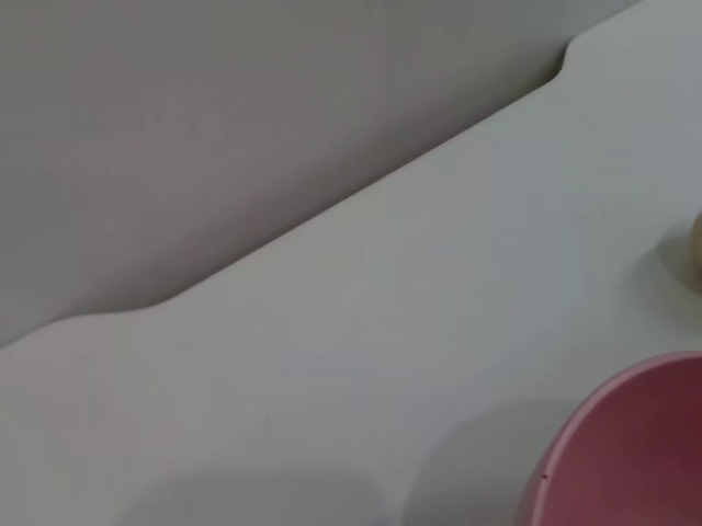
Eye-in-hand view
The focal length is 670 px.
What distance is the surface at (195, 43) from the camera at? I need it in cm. The depth is 29.1 centimeters.
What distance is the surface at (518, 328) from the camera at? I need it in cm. The depth is 33.6 centimeters.
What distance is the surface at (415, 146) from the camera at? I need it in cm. The depth is 44.7 centimeters.
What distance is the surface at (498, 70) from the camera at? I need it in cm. The depth is 45.8 centimeters.
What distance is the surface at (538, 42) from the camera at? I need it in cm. The depth is 46.9 centimeters.
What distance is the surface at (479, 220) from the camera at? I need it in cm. The depth is 38.2 centimeters.
